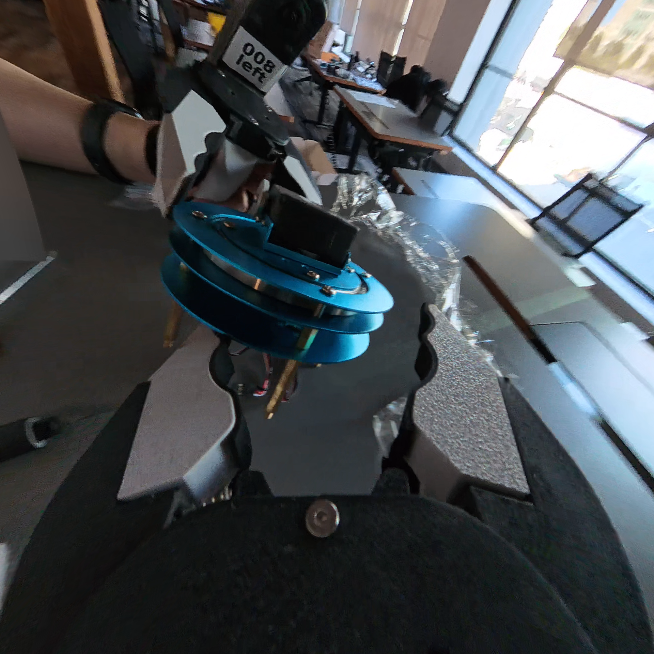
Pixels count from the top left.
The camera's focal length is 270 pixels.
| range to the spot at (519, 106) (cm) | 331.2 |
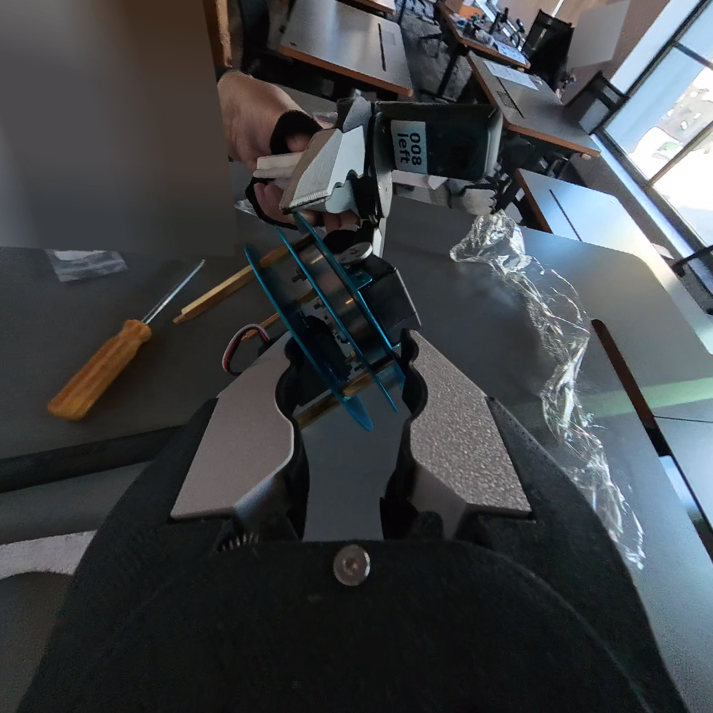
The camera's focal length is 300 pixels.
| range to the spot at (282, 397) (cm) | 9.4 |
